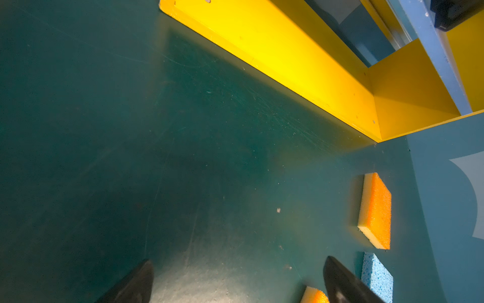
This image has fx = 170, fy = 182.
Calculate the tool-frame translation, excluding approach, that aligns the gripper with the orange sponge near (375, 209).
Right 24.3 centimeters / down 10.8 centimeters
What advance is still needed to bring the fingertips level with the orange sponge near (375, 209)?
16.9 centimeters
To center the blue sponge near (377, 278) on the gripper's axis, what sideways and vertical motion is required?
Right 22.1 centimeters / down 17.8 centimeters
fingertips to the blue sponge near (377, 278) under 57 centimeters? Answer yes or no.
Yes
